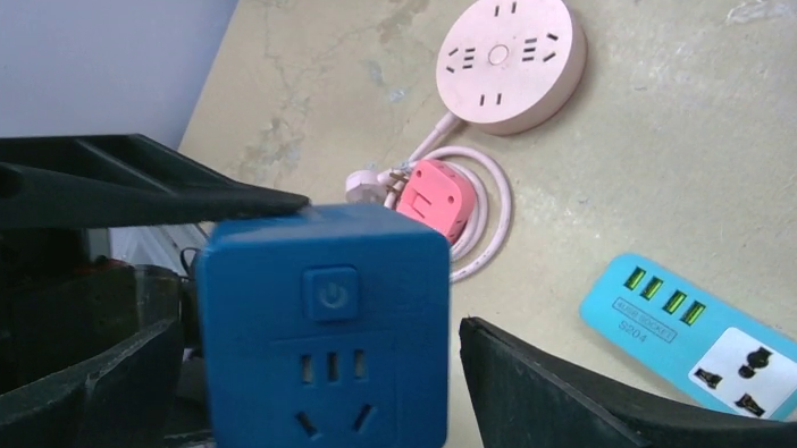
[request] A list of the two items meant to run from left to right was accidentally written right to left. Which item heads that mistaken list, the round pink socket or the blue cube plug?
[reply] The round pink socket
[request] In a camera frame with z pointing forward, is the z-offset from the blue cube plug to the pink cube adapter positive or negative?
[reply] Positive
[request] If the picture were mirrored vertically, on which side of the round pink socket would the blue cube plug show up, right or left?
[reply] Left
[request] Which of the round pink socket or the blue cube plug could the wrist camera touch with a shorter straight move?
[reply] The blue cube plug
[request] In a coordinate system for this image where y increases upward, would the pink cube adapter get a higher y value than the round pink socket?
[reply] No
